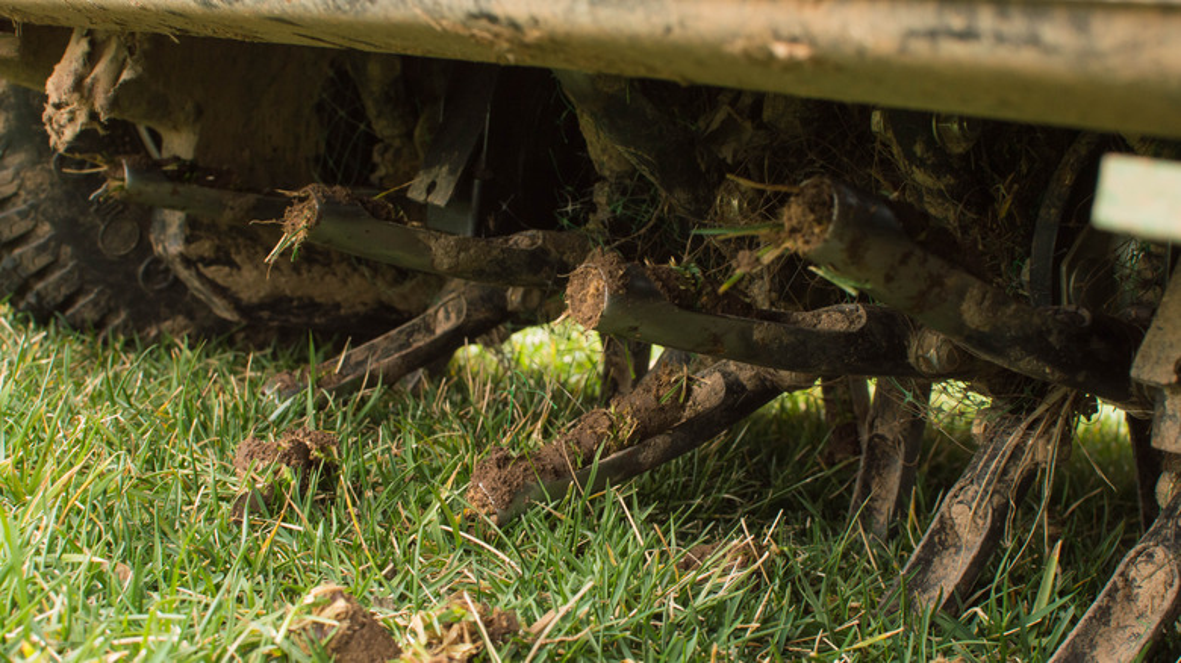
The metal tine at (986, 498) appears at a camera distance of 0.537 m.
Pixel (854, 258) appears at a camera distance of 0.410 m.
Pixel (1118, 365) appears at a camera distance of 0.485 m.
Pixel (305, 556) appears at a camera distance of 0.518 m.
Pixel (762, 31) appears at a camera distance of 0.360 m.
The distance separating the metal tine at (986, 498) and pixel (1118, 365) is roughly 0.074 m.
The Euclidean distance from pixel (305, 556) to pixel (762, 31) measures 0.246 m.
